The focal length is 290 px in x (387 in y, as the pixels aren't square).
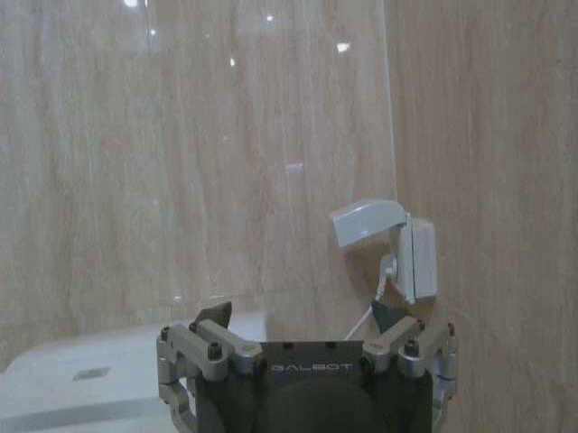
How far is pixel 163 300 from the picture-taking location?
61.9 centimetres

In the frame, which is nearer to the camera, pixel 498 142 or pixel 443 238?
pixel 498 142

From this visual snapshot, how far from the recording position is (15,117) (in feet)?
2.031

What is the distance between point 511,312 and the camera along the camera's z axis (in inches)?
12.23

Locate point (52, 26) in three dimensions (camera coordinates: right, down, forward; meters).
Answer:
(-0.508, -0.312, 0.624)

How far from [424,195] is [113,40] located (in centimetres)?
66.8

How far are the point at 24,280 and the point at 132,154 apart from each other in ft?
1.011

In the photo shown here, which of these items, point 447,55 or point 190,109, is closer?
point 447,55

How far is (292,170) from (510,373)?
1.416 feet

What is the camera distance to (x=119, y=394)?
32.5 centimetres

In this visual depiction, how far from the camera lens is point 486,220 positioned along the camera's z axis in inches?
13.40

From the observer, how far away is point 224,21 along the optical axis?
0.615 meters

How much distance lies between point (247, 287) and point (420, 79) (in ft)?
1.428

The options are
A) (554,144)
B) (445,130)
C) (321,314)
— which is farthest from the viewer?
(321,314)

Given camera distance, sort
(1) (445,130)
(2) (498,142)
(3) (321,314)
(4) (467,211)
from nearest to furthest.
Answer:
(2) (498,142) < (4) (467,211) < (1) (445,130) < (3) (321,314)

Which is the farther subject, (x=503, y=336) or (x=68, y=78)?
(x=68, y=78)

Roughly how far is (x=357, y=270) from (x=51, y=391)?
50.0 centimetres

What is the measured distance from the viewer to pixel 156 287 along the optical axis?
619 mm

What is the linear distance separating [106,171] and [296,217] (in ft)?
1.347

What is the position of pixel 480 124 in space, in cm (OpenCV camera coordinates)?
(22.2, -8.4, 33.6)

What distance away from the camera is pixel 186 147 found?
61.6 cm

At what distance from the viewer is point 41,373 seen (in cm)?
38.2

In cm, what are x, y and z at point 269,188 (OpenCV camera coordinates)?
(-4.3, -5.0, 61.4)
